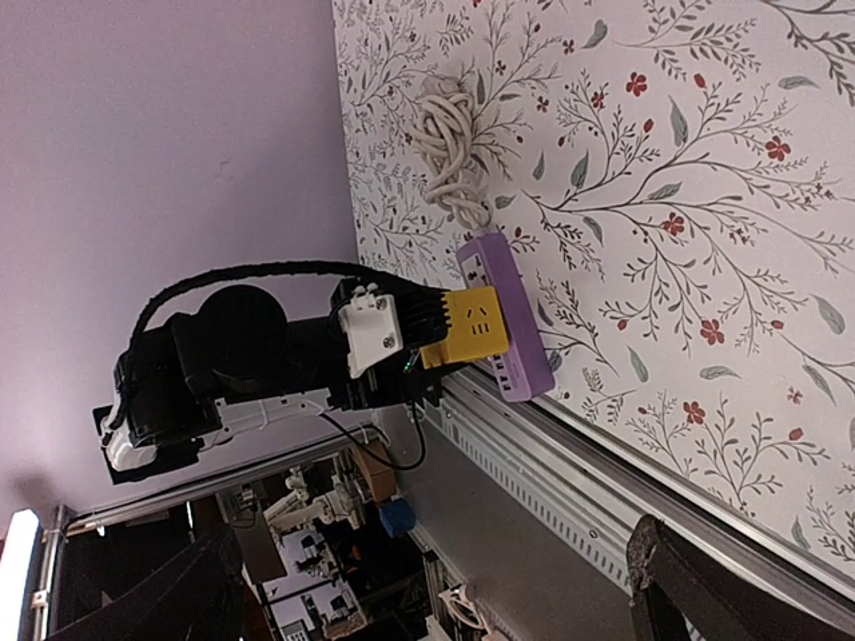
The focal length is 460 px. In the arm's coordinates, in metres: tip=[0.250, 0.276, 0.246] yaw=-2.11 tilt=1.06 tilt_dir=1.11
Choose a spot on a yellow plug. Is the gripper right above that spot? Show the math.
Yellow plug: pixel (476, 337)
Going straight down, the gripper lands at: (805, 305)
Gap right in the image ≈ -0.219 m
Gap up in the image ≈ -0.107 m
Image right, in the arm's axes = (cos(yaw), sin(yaw)) = (cos(-2.11), sin(-2.11)) = (-0.513, -0.858)
Image up, in the arm's axes = (-sin(yaw), cos(yaw)) = (0.858, -0.513)
Move = gap right * image right + gap up * image up = -0.219 * (-0.513, -0.858) + (-0.107) * (0.858, -0.513) = (0.021, 0.243) m
Target = tip + move = (0.250, 0.276) + (0.021, 0.243) = (0.271, 0.519) m
Length of the move = sqrt(0.021^2 + 0.243^2) = 0.244 m
Lined up (within 0.02 m)? 0.244 >= 0.02, so no
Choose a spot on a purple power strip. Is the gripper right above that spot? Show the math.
Purple power strip: pixel (524, 374)
Going straight down, the gripper lands at: (805, 305)
Gap right in the image ≈ -0.196 m
Gap up in the image ≈ -0.146 m
Image right, in the arm's axes = (cos(yaw), sin(yaw)) = (cos(-2.11), sin(-2.11)) = (-0.513, -0.858)
Image up, in the arm's axes = (-sin(yaw), cos(yaw)) = (0.858, -0.513)
Move = gap right * image right + gap up * image up = -0.196 * (-0.513, -0.858) + (-0.146) * (0.858, -0.513) = (-0.025, 0.243) m
Target = tip + move = (0.250, 0.276) + (-0.025, 0.243) = (0.225, 0.519) m
Length of the move = sqrt((-0.025)^2 + 0.243^2) = 0.244 m
Lined up (within 0.02 m)? 0.244 >= 0.02, so no
